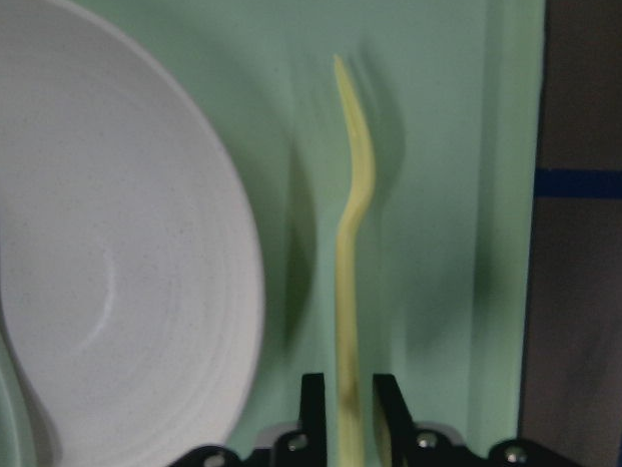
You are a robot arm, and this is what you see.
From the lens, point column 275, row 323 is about 180 mm away.
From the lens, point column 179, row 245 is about 173 mm away.
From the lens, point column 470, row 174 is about 166 mm away.
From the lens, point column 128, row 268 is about 176 mm away.
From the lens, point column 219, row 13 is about 165 mm away.
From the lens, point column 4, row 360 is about 183 mm away.
